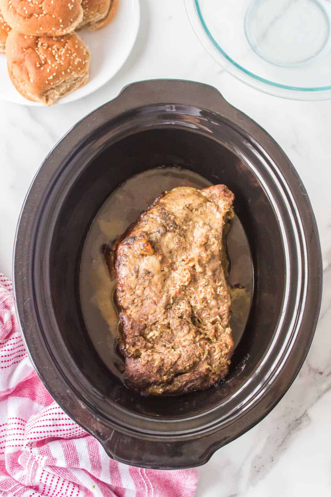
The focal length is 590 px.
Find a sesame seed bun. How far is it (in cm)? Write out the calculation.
Location: (47, 65)
Edges: (7, 61), (89, 69)
Span in the image = √((89 - 7)² + (69 - 61)²) = 82 px
True span ≈ 8.8 cm
Depth = focal length × true span / span in the image = 590 × 8.8 / 82 = 63.3 cm
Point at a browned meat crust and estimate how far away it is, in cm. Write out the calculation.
Location: (175, 292)
Edges: (169, 393), (182, 188)
Span in the image = √((182 - 169)² + (393 - 188)²) = 205 px
True span ≈ 20.4 cm
Depth = focal length × true span / span in the image = 590 × 20.4 / 205 = 58.7 cm
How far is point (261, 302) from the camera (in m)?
0.617
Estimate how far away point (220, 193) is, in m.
0.599
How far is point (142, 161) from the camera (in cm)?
62.4
